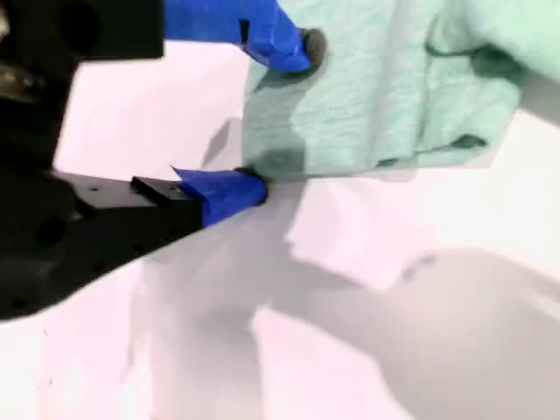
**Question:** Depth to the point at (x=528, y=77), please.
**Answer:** 3.2 inches

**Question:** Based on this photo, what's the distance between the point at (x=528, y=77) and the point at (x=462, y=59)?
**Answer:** 0.6 inches

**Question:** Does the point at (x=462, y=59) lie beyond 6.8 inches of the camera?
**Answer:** nope

